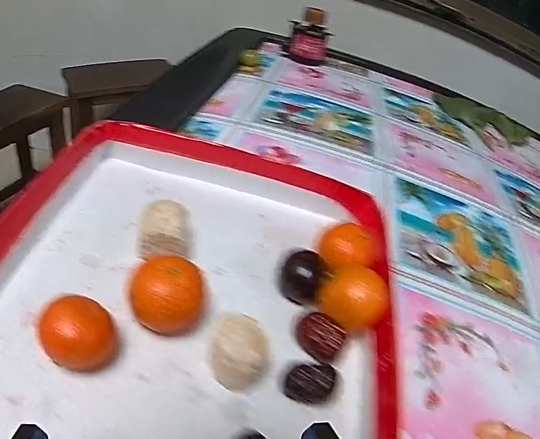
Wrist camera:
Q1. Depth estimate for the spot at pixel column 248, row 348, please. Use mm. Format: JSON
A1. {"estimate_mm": 176}

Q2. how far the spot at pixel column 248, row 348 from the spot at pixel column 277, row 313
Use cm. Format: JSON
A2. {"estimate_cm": 5.3}

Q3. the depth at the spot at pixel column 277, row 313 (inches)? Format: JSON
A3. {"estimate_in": 9.0}

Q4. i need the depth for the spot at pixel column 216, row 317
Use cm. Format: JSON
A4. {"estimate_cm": 21.5}

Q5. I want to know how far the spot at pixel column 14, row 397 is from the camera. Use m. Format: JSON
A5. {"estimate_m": 0.149}

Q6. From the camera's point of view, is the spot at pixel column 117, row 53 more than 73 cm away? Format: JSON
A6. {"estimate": true}

